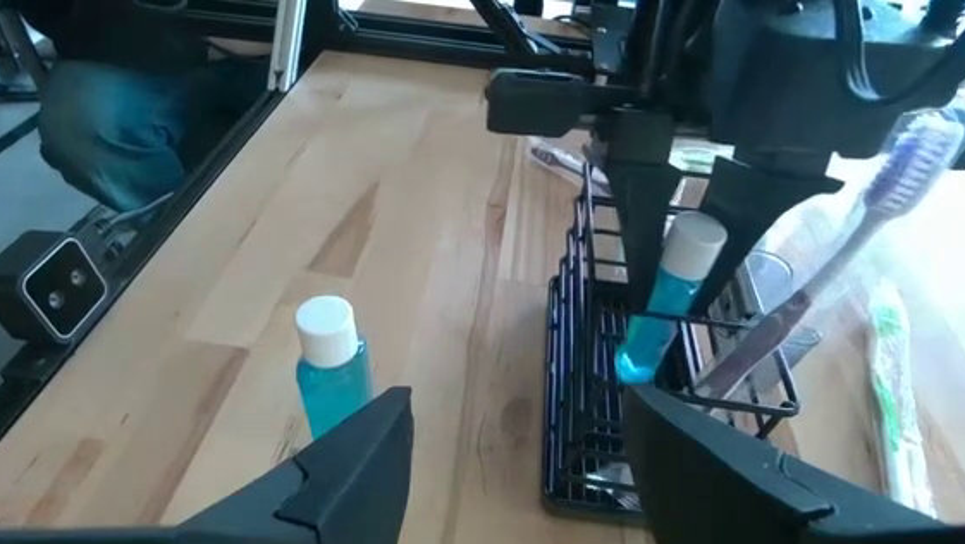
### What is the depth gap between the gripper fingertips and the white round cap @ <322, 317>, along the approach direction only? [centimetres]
10.7 cm.

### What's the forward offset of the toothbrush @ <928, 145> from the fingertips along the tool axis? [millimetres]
78 mm.

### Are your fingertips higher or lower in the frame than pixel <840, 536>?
Higher.

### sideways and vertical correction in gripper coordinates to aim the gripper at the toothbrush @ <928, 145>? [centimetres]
Right 12.7 cm, up 4.3 cm.

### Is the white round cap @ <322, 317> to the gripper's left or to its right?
Left.

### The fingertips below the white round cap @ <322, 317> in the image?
Yes.

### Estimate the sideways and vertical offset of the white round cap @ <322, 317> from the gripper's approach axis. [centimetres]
Left 7.0 cm, down 2.4 cm.

